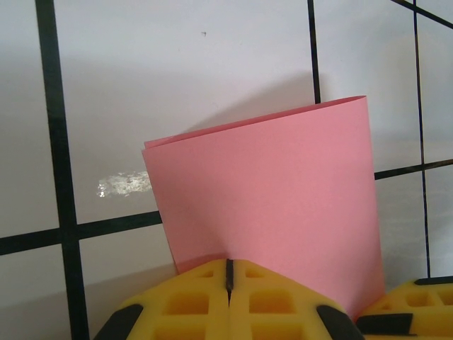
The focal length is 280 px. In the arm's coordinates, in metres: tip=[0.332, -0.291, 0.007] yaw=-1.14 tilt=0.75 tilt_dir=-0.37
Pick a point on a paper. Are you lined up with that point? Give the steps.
Paper: pixel (269, 199)
Where the gripper would land if it went straight down: (224, 271)
Gap right in the image ~ 0.010 m
Gap up in the image ~ 0.025 m
Image right, in the arm's axes = (cos(yaw), sin(yaw)) = (cos(-1.14), sin(-1.14)) = (0.418, -0.909)
Image up, in the arm's axes = (-sin(yaw), cos(yaw)) = (0.909, 0.418)
Move = gap right * image right + gap up * image up = 0.010 * (0.418, -0.909) + 0.025 * (0.909, 0.418) = (0.027, 0.001) m
Goal = tip + move = (0.332, -0.291) + (0.027, 0.001) = (0.359, -0.290) m
Distance to move = sqrt(0.027**2 + 0.001**2) = 0.027 m
Lined up (within 0.02 m)? 0.027 >= 0.02, so no
